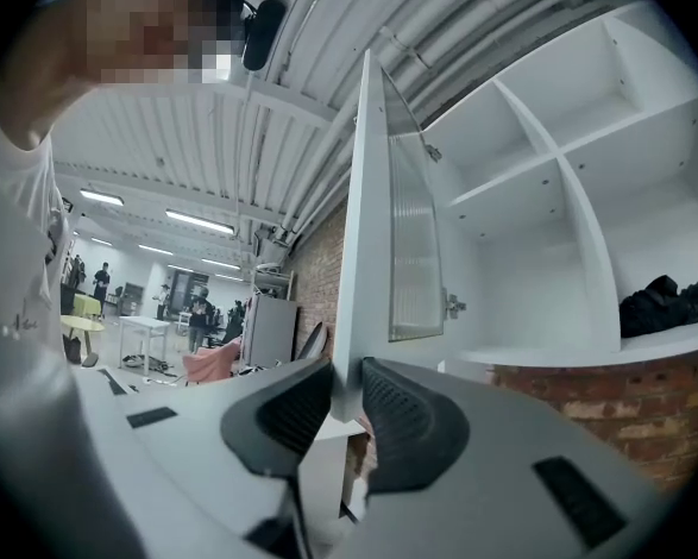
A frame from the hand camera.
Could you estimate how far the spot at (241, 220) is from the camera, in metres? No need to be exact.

It's 2.96 metres away.

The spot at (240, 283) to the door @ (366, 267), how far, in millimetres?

About 5317 millimetres apart.

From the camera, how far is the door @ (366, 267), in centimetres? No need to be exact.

Depth: 12 centimetres.

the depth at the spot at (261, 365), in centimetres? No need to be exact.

It's about 190 centimetres away.

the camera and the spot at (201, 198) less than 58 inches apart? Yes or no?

No

